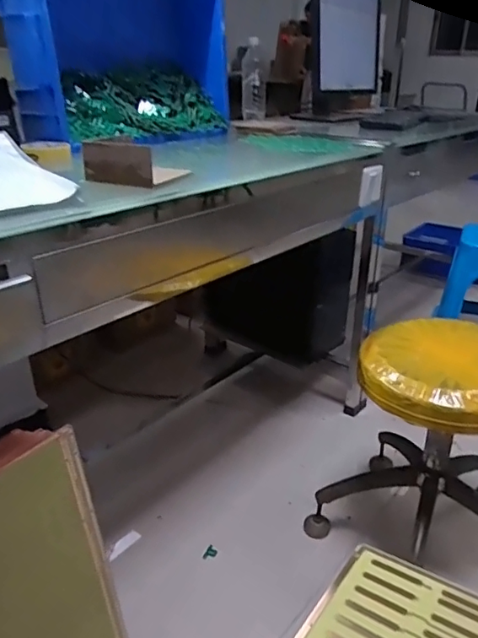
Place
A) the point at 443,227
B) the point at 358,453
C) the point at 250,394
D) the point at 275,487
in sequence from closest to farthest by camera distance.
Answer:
1. the point at 275,487
2. the point at 358,453
3. the point at 250,394
4. the point at 443,227

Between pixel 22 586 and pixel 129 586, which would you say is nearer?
pixel 22 586

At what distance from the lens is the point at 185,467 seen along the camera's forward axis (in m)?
1.359

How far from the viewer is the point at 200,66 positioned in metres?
1.329

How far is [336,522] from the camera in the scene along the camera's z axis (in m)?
1.157

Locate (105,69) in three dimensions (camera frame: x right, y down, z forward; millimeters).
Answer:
(-285, -537, 1171)

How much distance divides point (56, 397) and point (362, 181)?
3.660 feet

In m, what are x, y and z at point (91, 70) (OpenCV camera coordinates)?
(-0.308, -0.521, 1.142)

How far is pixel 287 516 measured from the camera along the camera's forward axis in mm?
1169

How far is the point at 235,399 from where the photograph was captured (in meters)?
1.472

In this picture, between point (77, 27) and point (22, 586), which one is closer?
point (22, 586)

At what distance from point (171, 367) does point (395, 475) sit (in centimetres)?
99.3

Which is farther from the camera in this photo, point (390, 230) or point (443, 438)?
point (390, 230)

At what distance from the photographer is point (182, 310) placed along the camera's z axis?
82.05 inches

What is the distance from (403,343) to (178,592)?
2.177 feet

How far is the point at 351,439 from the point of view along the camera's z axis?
140.4cm

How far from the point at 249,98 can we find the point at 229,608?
1.344 metres

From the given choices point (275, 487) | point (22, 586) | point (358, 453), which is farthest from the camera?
point (358, 453)

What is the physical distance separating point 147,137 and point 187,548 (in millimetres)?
877

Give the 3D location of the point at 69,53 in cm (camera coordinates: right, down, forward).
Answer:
(-33.6, -52.7, 108.7)

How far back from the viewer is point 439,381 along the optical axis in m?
0.817

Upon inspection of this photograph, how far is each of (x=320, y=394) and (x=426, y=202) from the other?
4.324ft

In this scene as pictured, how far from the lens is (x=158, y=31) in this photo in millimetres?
1243
